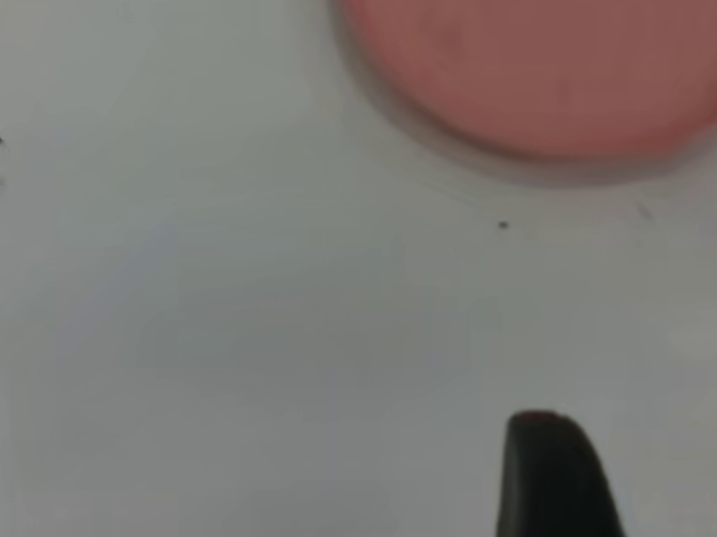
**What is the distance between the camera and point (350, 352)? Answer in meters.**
It's about 0.454 m away.

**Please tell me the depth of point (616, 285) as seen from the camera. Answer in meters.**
It's roughly 0.467 m from the lens.

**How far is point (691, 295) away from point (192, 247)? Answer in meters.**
approx 0.198 m

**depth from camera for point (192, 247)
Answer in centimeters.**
Depth: 47.1 cm.

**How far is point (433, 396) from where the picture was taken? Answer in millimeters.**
Depth: 447 mm.

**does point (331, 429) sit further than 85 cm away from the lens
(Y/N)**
N.

